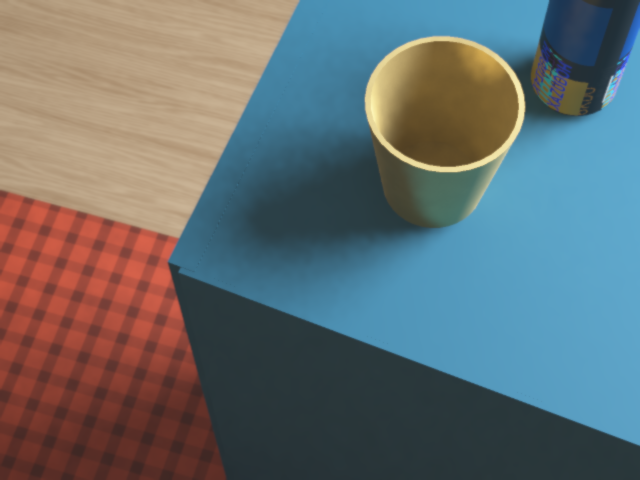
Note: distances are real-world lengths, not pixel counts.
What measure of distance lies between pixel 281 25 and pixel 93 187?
56.5 centimetres

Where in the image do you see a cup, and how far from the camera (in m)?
(441,126), 0.757 m

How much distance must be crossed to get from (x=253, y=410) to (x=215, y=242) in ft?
0.70

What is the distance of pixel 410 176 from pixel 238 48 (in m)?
2.21

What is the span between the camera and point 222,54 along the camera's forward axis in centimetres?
283.5

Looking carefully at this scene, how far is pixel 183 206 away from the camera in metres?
2.67

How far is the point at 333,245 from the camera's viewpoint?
744 mm

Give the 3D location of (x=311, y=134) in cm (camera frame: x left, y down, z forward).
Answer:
(0.5, -6.4, 77.7)

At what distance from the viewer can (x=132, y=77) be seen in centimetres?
281.1

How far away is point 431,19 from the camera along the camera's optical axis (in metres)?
0.81

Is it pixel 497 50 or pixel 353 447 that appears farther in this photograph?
pixel 353 447

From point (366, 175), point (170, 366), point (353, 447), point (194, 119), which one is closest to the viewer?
point (366, 175)

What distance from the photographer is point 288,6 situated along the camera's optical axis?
2890mm

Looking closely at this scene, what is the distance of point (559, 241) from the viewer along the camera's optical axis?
0.74 m

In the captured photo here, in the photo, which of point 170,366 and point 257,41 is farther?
point 257,41

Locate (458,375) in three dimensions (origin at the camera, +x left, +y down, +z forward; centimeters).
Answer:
(-7.7, 7.5, 70.9)

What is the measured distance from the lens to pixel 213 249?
0.74 m

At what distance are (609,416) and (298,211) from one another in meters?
0.21
